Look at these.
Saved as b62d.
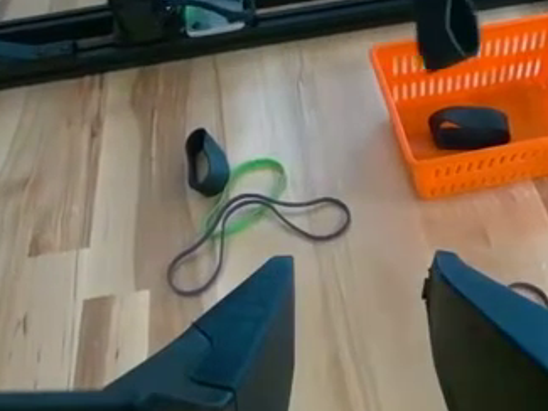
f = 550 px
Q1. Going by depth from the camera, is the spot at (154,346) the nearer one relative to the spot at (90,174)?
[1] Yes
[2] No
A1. [1] Yes

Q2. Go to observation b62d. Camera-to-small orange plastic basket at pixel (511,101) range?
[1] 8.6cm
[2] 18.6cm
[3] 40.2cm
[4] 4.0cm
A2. [3] 40.2cm

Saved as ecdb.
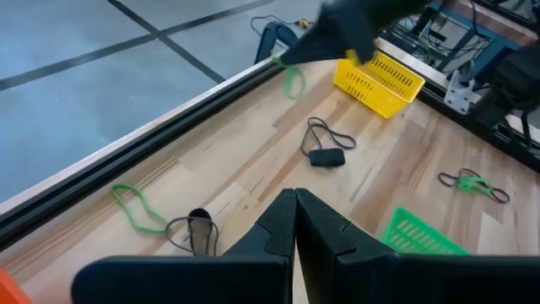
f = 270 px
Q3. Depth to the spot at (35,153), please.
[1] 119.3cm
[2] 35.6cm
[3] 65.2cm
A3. [1] 119.3cm

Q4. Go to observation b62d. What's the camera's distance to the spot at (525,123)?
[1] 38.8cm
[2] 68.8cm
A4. [1] 38.8cm

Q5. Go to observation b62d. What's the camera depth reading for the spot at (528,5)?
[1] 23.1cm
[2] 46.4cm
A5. [2] 46.4cm

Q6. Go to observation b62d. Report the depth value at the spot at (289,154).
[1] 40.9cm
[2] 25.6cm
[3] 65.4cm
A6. [1] 40.9cm

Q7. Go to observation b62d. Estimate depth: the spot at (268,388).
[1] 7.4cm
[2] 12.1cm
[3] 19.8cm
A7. [1] 7.4cm

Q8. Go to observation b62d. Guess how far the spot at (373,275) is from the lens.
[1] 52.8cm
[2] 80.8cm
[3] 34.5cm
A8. [3] 34.5cm

